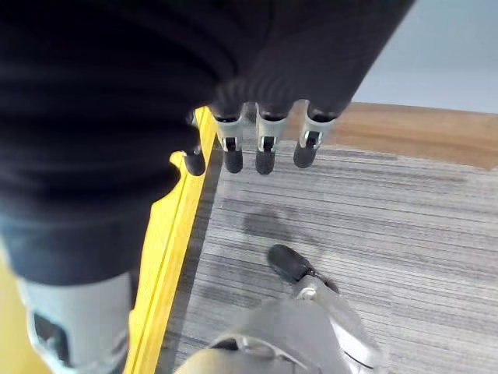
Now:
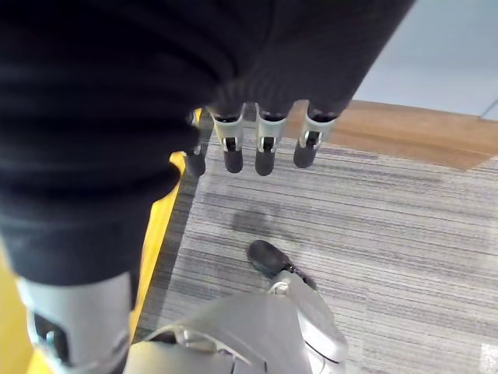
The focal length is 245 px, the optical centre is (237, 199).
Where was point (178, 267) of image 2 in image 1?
[200, 272]
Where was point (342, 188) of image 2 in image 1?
[362, 191]
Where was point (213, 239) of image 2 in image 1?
[233, 244]
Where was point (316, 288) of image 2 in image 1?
[339, 292]
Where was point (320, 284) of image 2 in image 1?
[342, 288]
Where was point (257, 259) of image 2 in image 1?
[277, 263]
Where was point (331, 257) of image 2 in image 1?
[353, 261]
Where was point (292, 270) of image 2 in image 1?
[313, 274]
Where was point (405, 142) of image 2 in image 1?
[425, 143]
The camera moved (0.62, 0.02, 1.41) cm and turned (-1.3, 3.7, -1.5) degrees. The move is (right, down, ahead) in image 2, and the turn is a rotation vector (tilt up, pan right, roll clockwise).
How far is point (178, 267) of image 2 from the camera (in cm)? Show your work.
Match in image 1: (200, 272)
Lens distortion: small
Without the rotation = (200, 272) rotated by (1.3, -3.7, 1.5) degrees = (182, 266)
Parallax in x = 182 − 178 = 4 px, too small to triangulate
Depth by eye ≈ 61.8 cm
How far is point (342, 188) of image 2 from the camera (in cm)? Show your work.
Match in image 1: (362, 191)
Lens distortion: small
Without the rotation = (362, 191) rotated by (1.3, -3.7, 1.5) degrees = (343, 189)
Parallax in x = 343 − 342 = 1 px, too small to triangulate
Depth by eye ≈ 61.4 cm
